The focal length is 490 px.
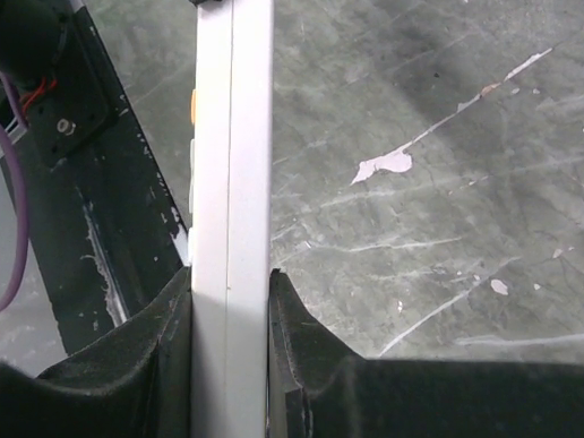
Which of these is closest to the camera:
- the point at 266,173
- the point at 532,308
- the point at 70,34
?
the point at 266,173

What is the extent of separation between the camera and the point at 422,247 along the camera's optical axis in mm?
252

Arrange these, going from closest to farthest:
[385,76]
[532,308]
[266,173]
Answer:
1. [266,173]
2. [532,308]
3. [385,76]

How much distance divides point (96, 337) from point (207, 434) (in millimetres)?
224

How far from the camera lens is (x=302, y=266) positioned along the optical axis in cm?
27.4

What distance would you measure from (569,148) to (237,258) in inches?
7.42

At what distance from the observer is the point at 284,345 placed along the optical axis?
0.09 m

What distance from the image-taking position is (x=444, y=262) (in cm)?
24.7

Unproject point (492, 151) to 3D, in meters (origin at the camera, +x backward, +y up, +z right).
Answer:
(-0.249, 0.033, 0.098)

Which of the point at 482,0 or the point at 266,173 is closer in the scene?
the point at 266,173

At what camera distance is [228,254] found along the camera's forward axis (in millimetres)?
119

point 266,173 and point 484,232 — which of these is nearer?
point 266,173

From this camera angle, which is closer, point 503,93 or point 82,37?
point 503,93

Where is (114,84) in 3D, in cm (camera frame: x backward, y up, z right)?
(-35.5, 10.0, -13.2)

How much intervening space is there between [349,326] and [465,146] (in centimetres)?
10.9

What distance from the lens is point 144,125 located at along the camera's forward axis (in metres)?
0.34

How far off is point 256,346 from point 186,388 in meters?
0.02

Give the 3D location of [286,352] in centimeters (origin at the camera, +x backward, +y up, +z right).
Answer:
(-8.5, -2.3, -0.1)

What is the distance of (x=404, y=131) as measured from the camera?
0.27 meters

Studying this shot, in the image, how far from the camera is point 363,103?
10.97 inches

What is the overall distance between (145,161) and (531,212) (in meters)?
0.23

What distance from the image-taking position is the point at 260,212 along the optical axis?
11.9 cm

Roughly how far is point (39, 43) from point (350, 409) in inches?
15.36
